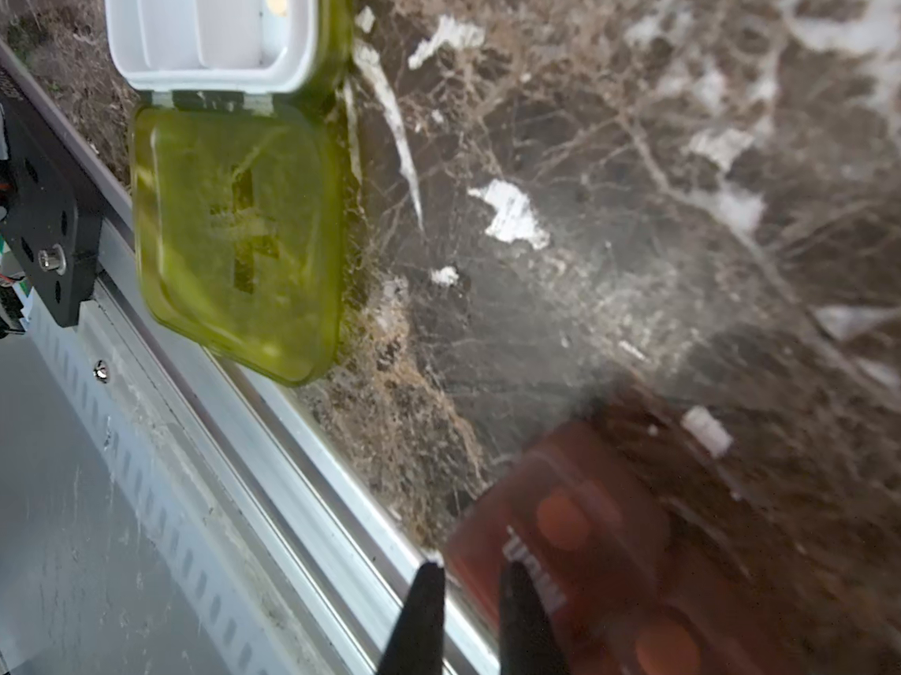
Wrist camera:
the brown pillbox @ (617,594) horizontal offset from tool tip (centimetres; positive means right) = 2.4
